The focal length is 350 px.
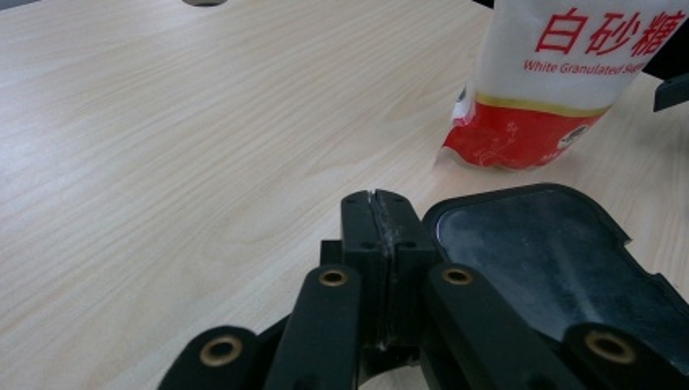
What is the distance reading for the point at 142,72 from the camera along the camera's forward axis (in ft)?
0.96

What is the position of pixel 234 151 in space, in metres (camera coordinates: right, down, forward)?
(-0.077, -0.031, 0.248)

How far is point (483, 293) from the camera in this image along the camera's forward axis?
0.07m

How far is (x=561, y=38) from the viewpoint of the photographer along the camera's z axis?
0.568 feet

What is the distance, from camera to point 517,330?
58 mm

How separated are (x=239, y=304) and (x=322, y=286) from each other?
129mm

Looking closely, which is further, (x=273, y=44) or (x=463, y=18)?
(x=463, y=18)

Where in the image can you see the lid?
(545, 252)

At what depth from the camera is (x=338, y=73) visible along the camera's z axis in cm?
31.9

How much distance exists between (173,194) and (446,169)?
186 mm

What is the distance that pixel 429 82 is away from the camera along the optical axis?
0.33 metres

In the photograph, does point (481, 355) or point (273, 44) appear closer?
point (481, 355)

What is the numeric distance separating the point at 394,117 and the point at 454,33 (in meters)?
0.18

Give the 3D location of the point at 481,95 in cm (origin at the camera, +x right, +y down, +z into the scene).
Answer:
(8.1, -5.9, 20.8)

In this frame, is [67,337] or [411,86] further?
[411,86]

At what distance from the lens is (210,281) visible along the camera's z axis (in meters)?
0.19

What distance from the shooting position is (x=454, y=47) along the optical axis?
37.0 centimetres

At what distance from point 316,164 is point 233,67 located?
13.4 centimetres
